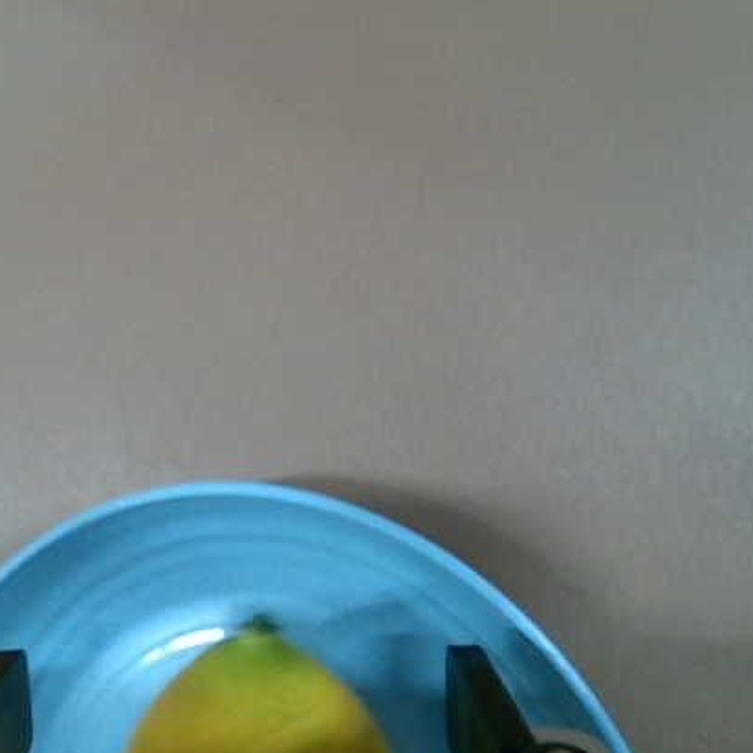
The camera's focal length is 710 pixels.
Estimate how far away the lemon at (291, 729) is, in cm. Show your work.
Real size ≈ 5.4 cm
Edges: (136, 729), (380, 729)
Size in pixels = 380 - 136 = 244 px
Distance from the camera = focal length × real size / size in pixels = 710 × 5.4 / 244 = 15.7 cm
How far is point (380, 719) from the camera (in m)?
0.17
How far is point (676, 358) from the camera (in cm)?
16.6
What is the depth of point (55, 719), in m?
0.19
